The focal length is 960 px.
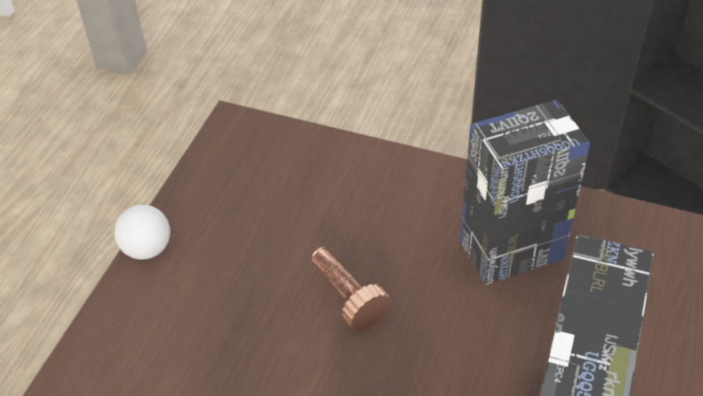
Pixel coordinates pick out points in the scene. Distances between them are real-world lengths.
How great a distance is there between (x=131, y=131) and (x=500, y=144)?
1.783 metres

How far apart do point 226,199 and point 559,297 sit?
37.6cm

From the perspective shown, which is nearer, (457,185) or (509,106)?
(457,185)

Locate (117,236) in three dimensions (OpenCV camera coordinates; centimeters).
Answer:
(-24.1, 3.9, 98.6)

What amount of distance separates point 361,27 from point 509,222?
1.924m

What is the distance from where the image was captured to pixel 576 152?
34.43 inches

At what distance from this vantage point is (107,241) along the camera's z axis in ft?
7.407

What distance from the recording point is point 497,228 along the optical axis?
0.915 metres

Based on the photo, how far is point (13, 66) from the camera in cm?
269.1

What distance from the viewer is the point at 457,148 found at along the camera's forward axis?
95.63 inches

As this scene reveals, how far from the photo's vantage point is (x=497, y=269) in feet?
3.172

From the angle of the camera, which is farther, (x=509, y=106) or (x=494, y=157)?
(x=509, y=106)

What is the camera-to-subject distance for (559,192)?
0.910 meters

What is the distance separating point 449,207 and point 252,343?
268 mm

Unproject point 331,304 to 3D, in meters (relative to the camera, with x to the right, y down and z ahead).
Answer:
(-0.020, 0.107, 0.970)

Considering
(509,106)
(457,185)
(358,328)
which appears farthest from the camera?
(509,106)

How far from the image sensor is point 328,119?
2515 millimetres

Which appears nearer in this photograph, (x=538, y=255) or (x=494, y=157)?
(x=494, y=157)

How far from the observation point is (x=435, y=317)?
3.135 ft

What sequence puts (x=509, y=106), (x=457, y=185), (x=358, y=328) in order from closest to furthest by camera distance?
1. (x=358, y=328)
2. (x=457, y=185)
3. (x=509, y=106)

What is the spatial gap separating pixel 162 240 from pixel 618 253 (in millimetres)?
470

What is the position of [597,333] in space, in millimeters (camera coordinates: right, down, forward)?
(179, 99, 700)

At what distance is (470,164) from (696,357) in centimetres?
28.3
